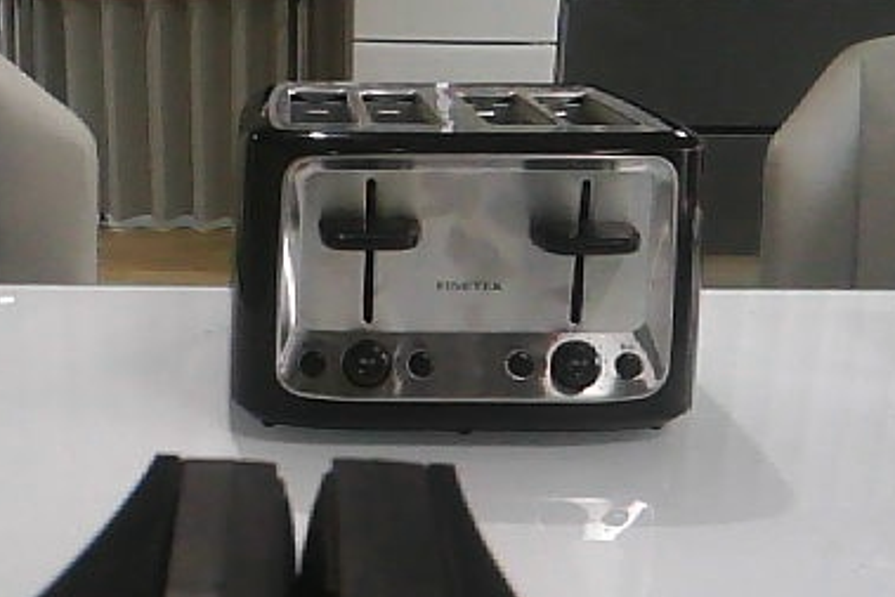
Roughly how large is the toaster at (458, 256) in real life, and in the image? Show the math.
True span ~ 25.0 cm
Opposite edges: (236, 253), (696, 261)
Span in the image = sqrt((696 - 236)**2 + (261 - 253)**2) = 460 px
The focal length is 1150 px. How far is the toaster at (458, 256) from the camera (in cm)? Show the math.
Distance = focal length * true span / span in the image = 1150 * 25.0 / 460 = 62.5 cm
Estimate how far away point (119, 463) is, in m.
0.626
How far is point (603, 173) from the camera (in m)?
0.618
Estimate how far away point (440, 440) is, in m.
0.656
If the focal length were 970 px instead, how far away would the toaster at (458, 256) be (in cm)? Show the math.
Distance = focal length * true span / span in the image = 970 * 25.0 / 460 = 52.7 cm
